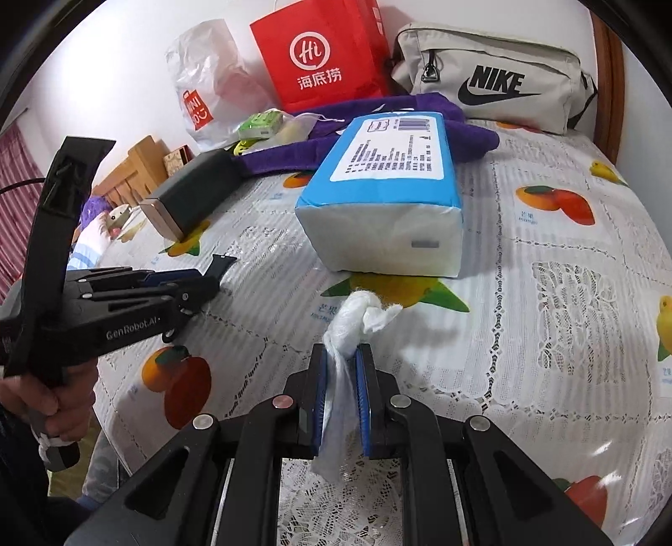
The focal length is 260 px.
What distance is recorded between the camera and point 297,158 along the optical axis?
275 millimetres

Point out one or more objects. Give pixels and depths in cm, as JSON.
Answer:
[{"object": "crumpled white tissue", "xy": [357, 313], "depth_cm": 11.8}]

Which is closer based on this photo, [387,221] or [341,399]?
[341,399]

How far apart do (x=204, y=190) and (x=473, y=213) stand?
0.297 m

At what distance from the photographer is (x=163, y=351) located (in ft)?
0.548

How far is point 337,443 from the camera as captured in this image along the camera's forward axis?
9.9cm

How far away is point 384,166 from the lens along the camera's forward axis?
5.37 inches

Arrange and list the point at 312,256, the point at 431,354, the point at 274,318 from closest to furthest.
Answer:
1. the point at 431,354
2. the point at 274,318
3. the point at 312,256

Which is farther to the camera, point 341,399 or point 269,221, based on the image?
point 269,221

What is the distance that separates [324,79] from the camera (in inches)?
14.80

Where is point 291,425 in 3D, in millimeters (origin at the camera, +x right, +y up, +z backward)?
(-15, -42, -69)

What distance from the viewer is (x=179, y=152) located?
74.9 cm

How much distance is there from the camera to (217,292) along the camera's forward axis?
0.192m

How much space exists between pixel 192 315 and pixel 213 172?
0.645ft

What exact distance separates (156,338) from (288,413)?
181 mm

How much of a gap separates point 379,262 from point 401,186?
1.94 inches

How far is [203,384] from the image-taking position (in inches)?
5.55

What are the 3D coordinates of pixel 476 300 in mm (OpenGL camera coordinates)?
(77, -8, -134)
